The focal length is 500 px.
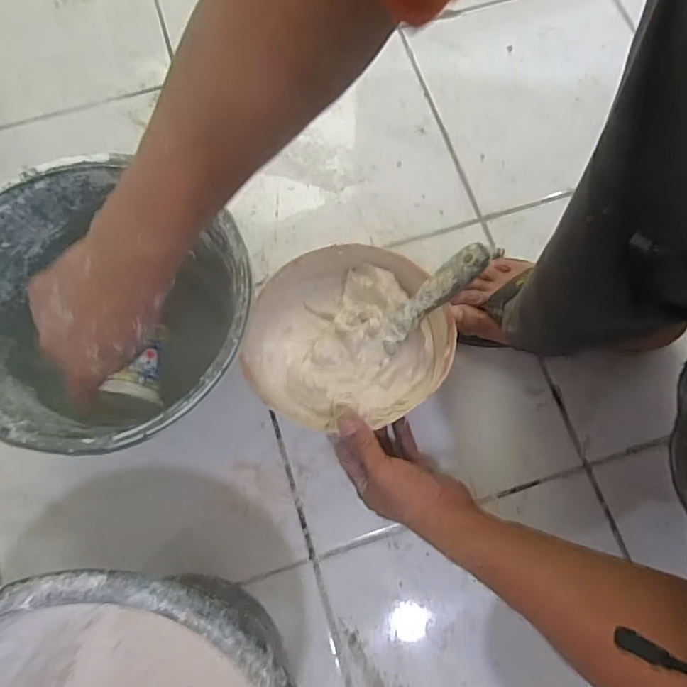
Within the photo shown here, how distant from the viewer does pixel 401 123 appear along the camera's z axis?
62.7 centimetres

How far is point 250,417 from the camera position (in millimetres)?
549

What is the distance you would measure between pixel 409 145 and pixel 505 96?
0.15 m

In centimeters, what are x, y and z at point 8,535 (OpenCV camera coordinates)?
(-33.5, 19.2, 49.9)

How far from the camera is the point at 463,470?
526 mm

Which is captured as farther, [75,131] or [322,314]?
[75,131]

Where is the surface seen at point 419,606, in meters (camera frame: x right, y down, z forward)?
(0.073, 0.255, 0.486)

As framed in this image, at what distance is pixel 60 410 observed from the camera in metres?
0.45

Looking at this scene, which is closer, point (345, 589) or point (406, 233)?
point (345, 589)

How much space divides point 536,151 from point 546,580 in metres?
0.51

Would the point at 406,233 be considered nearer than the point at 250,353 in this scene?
No

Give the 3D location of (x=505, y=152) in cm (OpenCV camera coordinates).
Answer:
(20.4, -24.0, 62.8)

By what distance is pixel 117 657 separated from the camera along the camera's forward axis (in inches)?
18.25

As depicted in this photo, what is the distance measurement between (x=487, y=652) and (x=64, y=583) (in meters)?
0.38

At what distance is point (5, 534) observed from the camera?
0.50m

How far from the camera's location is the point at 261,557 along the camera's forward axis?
50.5cm

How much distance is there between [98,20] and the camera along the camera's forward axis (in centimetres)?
67.5

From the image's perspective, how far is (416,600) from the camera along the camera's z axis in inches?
19.21

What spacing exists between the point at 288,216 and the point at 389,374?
0.753 feet

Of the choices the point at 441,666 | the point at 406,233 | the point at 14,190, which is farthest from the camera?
the point at 406,233

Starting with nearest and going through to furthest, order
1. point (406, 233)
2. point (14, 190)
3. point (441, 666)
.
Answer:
point (14, 190) < point (441, 666) < point (406, 233)

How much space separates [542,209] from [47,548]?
0.64 meters

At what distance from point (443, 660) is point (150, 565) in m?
0.29
